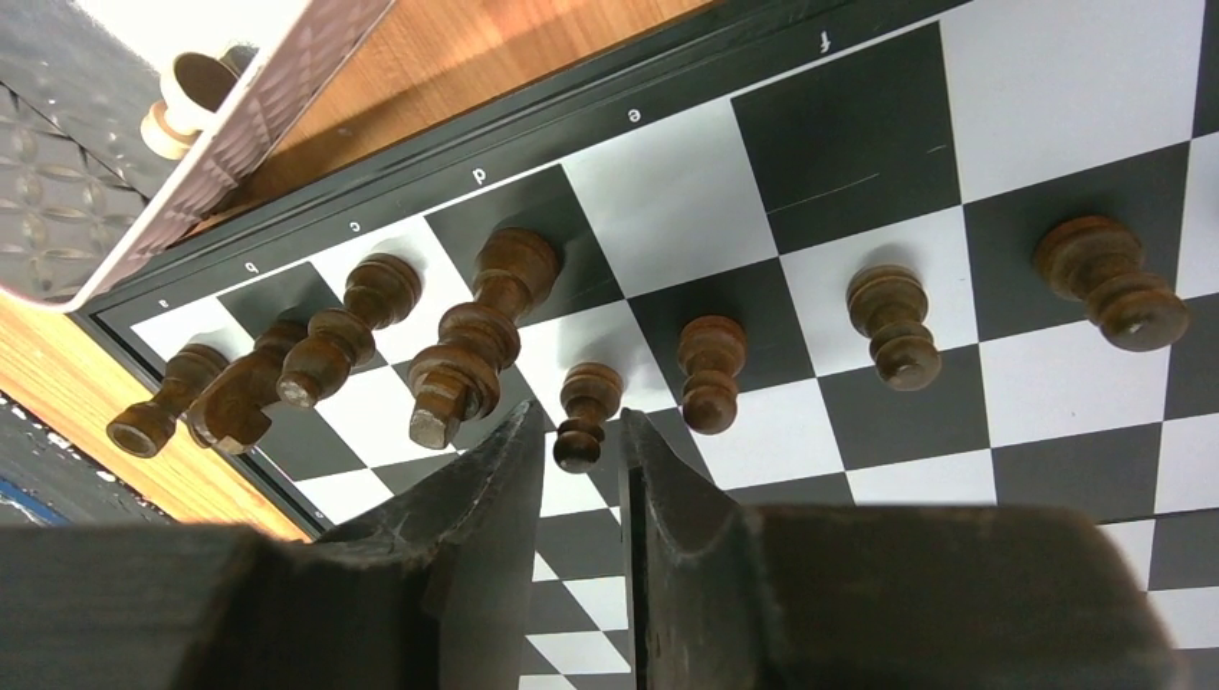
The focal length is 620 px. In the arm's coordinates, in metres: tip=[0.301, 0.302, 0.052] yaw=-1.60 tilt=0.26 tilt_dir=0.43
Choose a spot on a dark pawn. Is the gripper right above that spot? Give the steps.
Dark pawn: pixel (588, 385)
Where the gripper would land: (578, 416)
Error right in the image ≈ 0.002 m
Error up in the image ≈ 0.004 m
Image right, in the arm's axes = (cos(yaw), sin(yaw)) = (cos(-1.60), sin(-1.60)) = (-0.029, -1.000)
Image up, in the arm's axes = (-sin(yaw), cos(yaw)) = (1.000, -0.029)
Move = error right * image right + error up * image up = 0.002 * (-0.029, -1.000) + 0.004 * (1.000, -0.029) = (0.004, -0.002) m
Target = tip + move = (0.301, 0.302) + (0.004, -0.002) = (0.305, 0.300) m
Length of the move = sqrt(0.004^2 + (-0.002)^2) = 0.004 m
Lined up (within 0.02 m)? 0.004 < 0.02, so yes
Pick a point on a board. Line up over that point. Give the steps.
Board: pixel (1064, 86)
Where the gripper would land: (578, 416)
Error right in the image ≈ 0.085 m
Error up in the image ≈ 0.075 m
Image right, in the arm's axes = (cos(yaw), sin(yaw)) = (cos(-1.60), sin(-1.60)) = (-0.029, -1.000)
Image up, in the arm's axes = (-sin(yaw), cos(yaw)) = (1.000, -0.029)
Move = error right * image right + error up * image up = 0.085 * (-0.029, -1.000) + 0.075 * (1.000, -0.029) = (0.073, -0.087) m
Target = tip + move = (0.301, 0.302) + (0.073, -0.087) = (0.374, 0.215) m
Length of the move = sqrt(0.073^2 + (-0.087)^2) = 0.114 m
Lined up already (within 0.02 m)? 0.114 >= 0.02, so no
